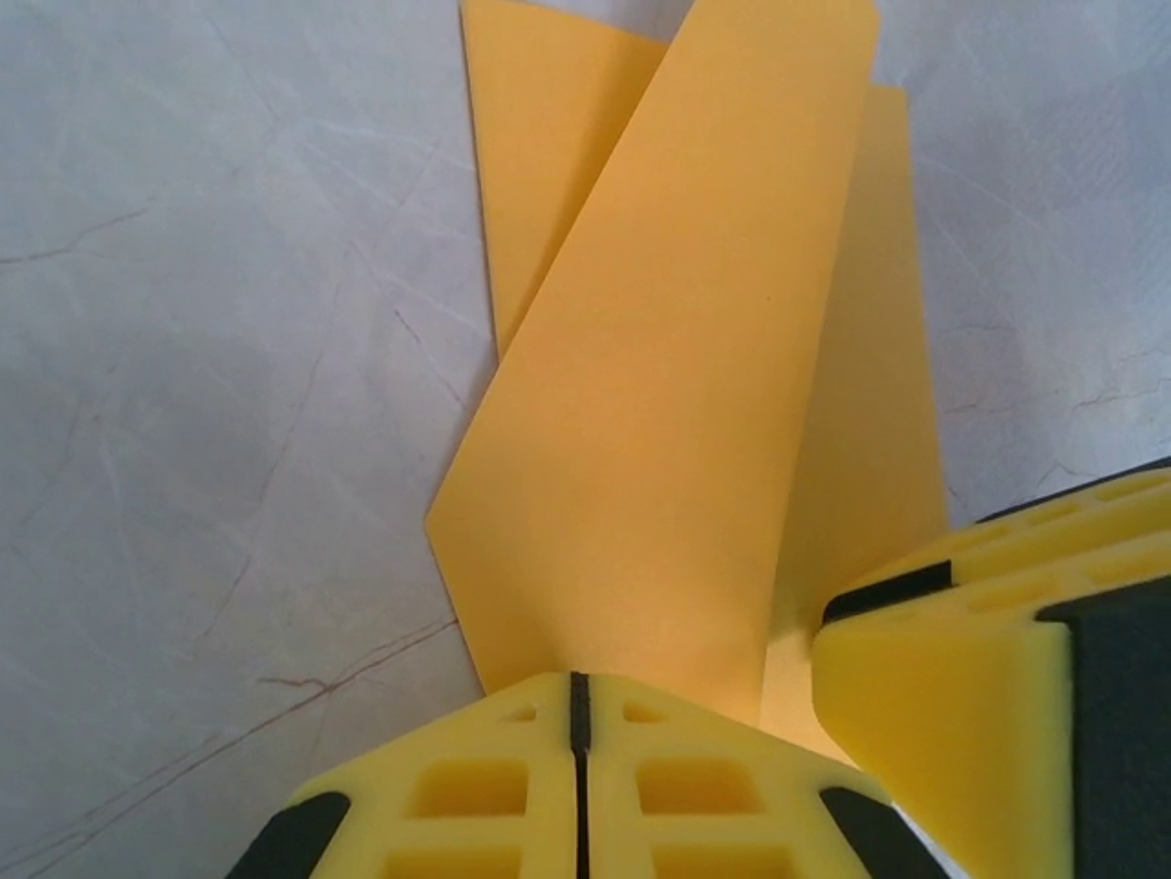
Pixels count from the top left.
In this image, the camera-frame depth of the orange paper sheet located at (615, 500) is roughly 100mm.
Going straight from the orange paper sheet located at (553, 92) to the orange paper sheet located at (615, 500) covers 56mm.
